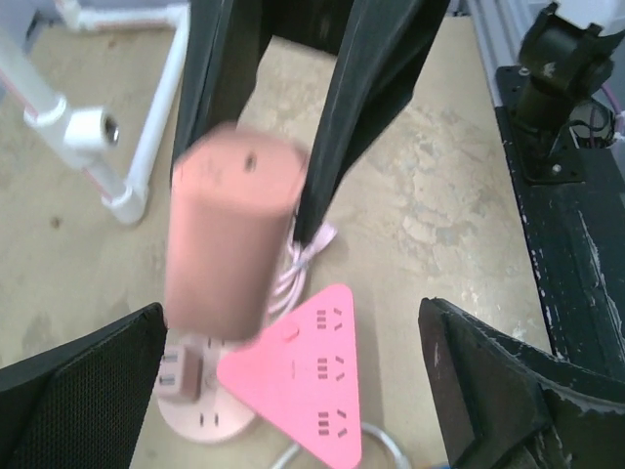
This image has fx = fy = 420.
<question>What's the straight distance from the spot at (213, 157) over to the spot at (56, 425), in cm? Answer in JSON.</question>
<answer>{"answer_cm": 6.3}</answer>
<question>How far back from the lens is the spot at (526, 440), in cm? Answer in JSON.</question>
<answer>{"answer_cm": 7.9}</answer>
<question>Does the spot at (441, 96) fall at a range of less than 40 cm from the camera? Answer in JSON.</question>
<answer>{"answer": false}</answer>
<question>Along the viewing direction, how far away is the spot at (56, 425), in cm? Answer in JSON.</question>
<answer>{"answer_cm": 8.3}</answer>
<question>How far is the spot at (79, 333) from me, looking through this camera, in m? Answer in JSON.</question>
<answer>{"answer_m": 0.430}</answer>
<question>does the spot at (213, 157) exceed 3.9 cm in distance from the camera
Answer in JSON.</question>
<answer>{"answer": true}</answer>
